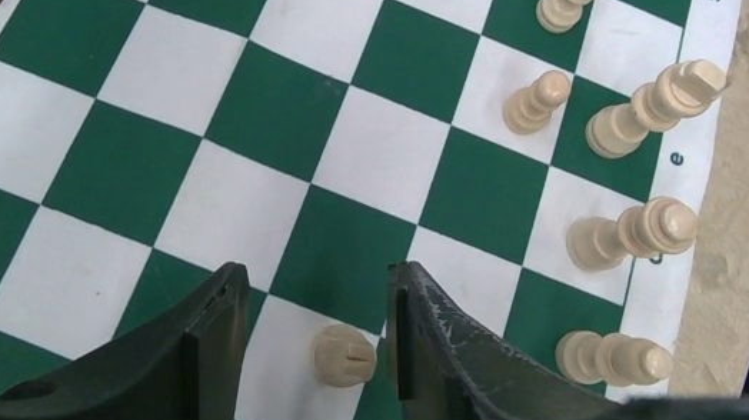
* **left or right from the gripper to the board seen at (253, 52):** left
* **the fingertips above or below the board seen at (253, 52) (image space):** below
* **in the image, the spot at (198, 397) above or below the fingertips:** below
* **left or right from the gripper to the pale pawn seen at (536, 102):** right
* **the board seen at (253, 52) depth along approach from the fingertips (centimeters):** 8.6
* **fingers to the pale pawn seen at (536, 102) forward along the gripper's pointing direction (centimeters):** 6.5
